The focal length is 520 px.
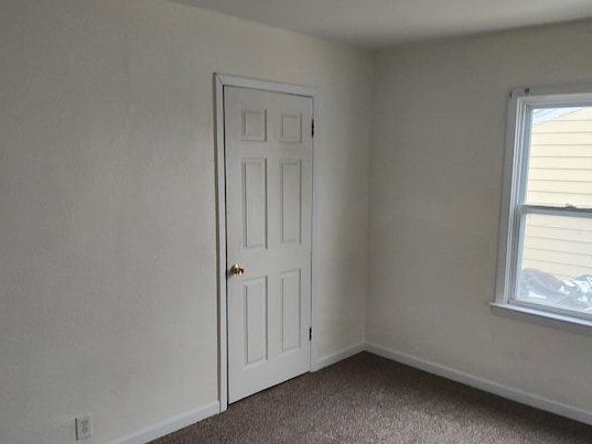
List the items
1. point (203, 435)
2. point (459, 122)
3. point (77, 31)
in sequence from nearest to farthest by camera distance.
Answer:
1. point (77, 31)
2. point (203, 435)
3. point (459, 122)

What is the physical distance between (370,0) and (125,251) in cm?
178

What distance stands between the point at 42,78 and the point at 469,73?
2.53 metres

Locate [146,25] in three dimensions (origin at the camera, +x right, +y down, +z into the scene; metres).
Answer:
(-0.76, -0.99, 2.66)

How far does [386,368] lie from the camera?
3863mm

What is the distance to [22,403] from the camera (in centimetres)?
239

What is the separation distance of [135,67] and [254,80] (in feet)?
2.47

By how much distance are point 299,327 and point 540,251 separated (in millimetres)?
1662

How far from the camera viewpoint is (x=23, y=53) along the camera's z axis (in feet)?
7.48

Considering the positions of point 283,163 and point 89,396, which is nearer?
point 89,396

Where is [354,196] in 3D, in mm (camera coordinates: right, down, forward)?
(444, -192, 3940)

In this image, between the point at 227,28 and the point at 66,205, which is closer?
the point at 66,205

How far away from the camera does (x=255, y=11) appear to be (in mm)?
2868

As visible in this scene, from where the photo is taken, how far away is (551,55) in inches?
120

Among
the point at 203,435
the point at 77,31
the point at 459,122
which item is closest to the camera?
the point at 77,31

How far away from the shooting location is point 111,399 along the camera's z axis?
2.69m

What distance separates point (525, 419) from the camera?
310 cm

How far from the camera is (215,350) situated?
313 centimetres

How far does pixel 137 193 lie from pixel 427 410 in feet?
7.13

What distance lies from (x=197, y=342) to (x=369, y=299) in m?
1.61

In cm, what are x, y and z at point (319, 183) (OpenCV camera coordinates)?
(16, -27, 365)

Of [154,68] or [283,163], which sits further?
[283,163]

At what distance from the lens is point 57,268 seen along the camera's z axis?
2453 millimetres
